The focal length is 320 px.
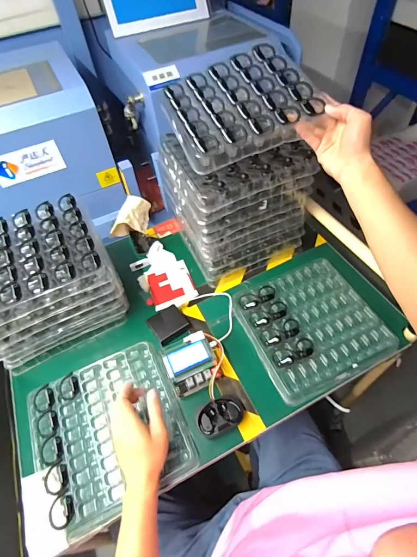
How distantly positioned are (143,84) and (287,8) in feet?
5.031

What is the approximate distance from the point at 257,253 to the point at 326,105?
0.339 meters

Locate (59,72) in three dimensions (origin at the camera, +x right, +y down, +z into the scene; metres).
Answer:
(-0.375, -0.515, 0.791)

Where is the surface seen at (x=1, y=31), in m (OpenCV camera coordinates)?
(-0.653, -0.778, 0.995)

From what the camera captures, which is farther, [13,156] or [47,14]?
[47,14]

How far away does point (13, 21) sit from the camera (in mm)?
986

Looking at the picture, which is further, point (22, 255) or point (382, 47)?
point (382, 47)

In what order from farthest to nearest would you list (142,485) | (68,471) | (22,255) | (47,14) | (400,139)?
(400,139) → (47,14) → (22,255) → (68,471) → (142,485)

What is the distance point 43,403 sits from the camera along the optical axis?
60.7 cm

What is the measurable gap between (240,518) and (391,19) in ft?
6.179

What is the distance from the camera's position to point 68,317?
0.631 metres

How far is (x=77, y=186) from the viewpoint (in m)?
0.852

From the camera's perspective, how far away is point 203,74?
616mm

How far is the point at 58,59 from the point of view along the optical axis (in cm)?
84.5

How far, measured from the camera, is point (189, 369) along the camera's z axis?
2.006 feet

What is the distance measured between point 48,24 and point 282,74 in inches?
34.88

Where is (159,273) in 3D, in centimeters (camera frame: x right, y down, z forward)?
(-12.3, -1.3, 79.7)

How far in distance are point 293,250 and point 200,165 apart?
37.3 centimetres

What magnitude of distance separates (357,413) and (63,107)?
1.382 metres

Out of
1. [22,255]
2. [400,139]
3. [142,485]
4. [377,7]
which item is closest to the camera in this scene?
[142,485]

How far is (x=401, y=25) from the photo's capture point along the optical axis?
4.401 feet

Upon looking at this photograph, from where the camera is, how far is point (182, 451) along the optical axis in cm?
54.4
